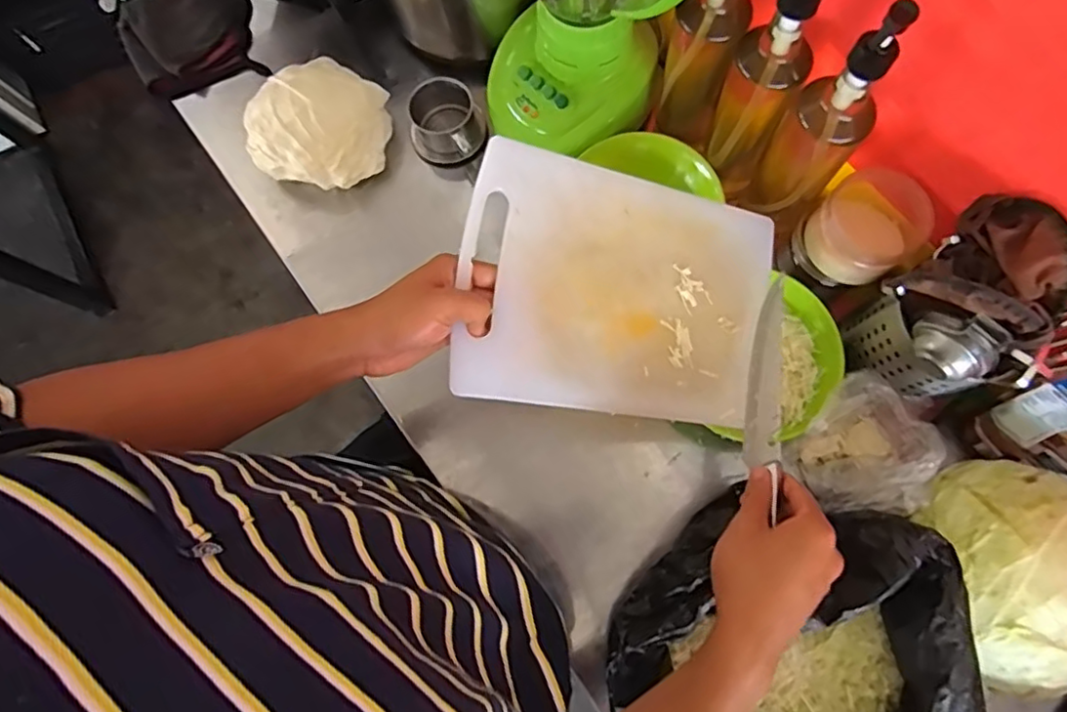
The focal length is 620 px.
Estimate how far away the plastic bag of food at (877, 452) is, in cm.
57.8
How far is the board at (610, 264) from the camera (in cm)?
53.6
